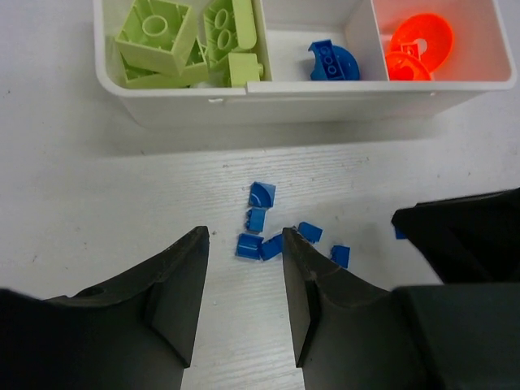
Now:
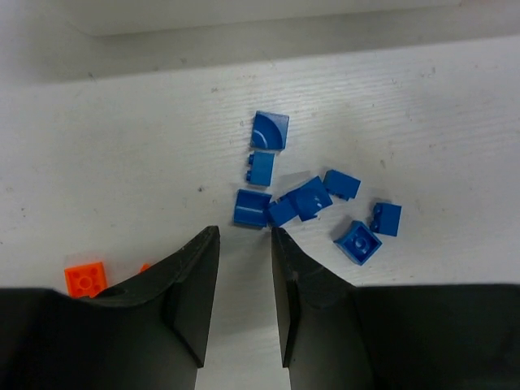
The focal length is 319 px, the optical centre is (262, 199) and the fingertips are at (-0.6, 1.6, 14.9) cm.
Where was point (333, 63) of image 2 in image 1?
[303, 152]
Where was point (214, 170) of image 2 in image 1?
[224, 220]
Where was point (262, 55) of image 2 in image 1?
[257, 145]
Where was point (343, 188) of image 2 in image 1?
[311, 235]
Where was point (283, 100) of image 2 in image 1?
[270, 174]
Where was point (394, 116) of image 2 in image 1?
[343, 187]
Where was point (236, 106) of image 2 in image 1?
[240, 177]
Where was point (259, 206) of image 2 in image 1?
[254, 245]
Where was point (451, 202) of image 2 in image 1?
[383, 246]
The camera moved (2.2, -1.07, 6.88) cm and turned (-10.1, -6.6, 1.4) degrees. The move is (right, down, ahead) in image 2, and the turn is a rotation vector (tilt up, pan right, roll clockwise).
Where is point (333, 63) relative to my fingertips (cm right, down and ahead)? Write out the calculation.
Match in image 1: (303, 152)
Lens distortion: small
Without the rotation = (303, 152) rotated by (10.1, 6.6, -1.4) degrees = (342, 89)
Shift in y = 89 - 63 = 26 px
Pixels from centre = 89 - 199 = -110 px
Depth = (focal length · move down - pixels from centre · move ahead) / shift = (319 · (-1.07) - (-110) · 6.88) / 26 = (-341.33 - (-756.8)) / 26 = 415.47 / 26 = 16.0 cm
Right of the camera = (x - centre x) · depth / focal length = (333 - 262) · 16.0 / 319 = 3.6 cm
Down from the camera = (y - centre y) · depth / focal length = (63 - 199) · 16.0 / 319 = -6.8 cm
From the fingertips = (right, down, depth) - fingertips = (3.6, -6.8, 16.0) - (-0.6, 1.6, 14.9) = (4.2, -8.4, 1.1) cm
Would the fingertips close on that exact spot? no
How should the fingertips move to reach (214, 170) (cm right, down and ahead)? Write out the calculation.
Match in image 1: (224, 220)
Lens distortion: small
Without the rotation = (224, 220) rotated by (10.1, 6.6, -1.4) degrees = (261, 164)
Shift in x = 261 - 214 = 47 px
Pixels from centre = 261 - 262 = -1 px
Depth = (focal length · move right - pixels from centre · move ahead) / shift = (319 · 2.2 - (-1) · 6.88) / 47 = (701.8 - (-6.88)) / 47 = 708.68 / 47 = 15.1 cm
Right of the camera = (x - centre x) · depth / focal length = (214 - 262) · 15.1 / 319 = -2.3 cm
Down from the camera = (y - centre y) · depth / focal length = (170 - 199) · 15.1 / 319 = -1.4 cm
From the fingertips = (right, down, depth) - fingertips = (-2.3, -1.4, 15.1) - (-0.6, 1.6, 14.9) = (-1.7, -3.0, 0.2) cm
Would the fingertips close on that exact spot? no
